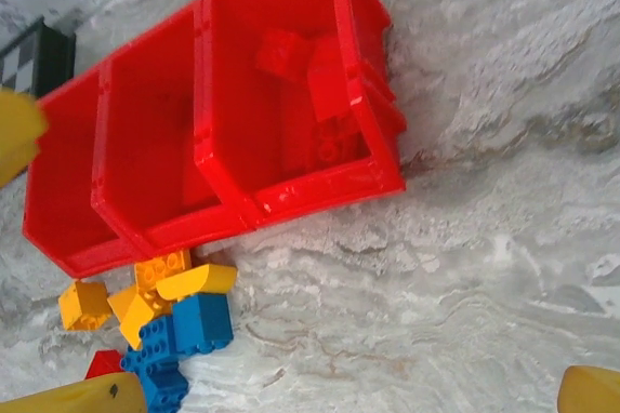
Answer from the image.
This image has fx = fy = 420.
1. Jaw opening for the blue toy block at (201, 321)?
Somewhere near 4.2 centimetres.
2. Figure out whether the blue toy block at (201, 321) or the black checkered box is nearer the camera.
The blue toy block, I think.
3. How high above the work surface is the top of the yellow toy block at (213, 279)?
Its top is 3.2 centimetres up.
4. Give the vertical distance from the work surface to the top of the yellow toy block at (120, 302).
Its top is 2.9 centimetres up.
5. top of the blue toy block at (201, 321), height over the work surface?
Its top is 3.2 centimetres up.
